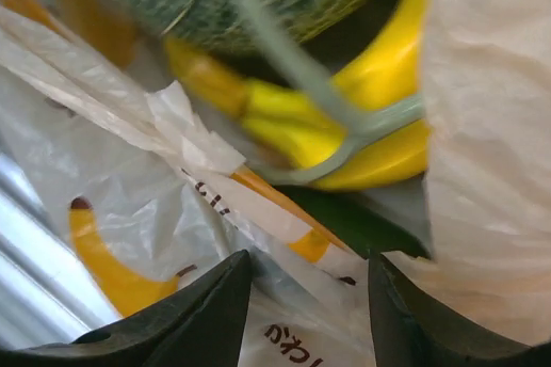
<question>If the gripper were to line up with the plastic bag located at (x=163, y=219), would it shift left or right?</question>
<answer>Left.</answer>
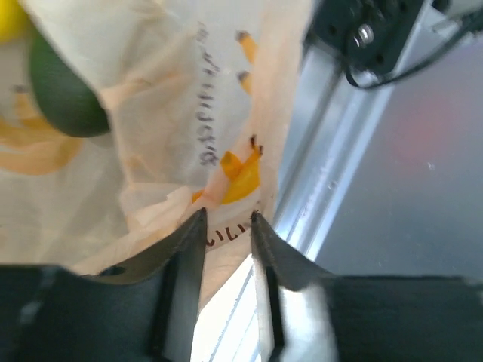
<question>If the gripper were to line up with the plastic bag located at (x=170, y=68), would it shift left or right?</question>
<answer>Left.</answer>
